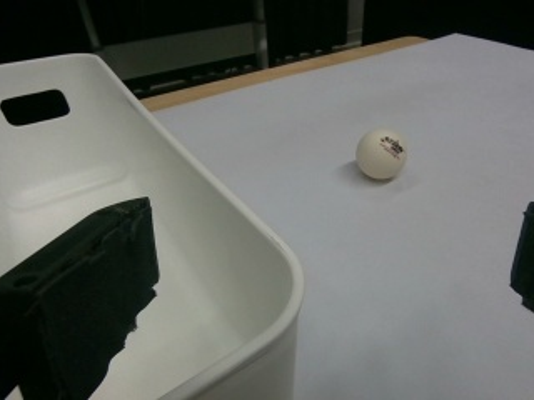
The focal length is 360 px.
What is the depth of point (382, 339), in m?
0.184
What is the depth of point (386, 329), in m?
0.189
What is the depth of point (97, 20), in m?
1.414
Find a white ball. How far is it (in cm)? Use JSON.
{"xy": [381, 154], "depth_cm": 27.1}
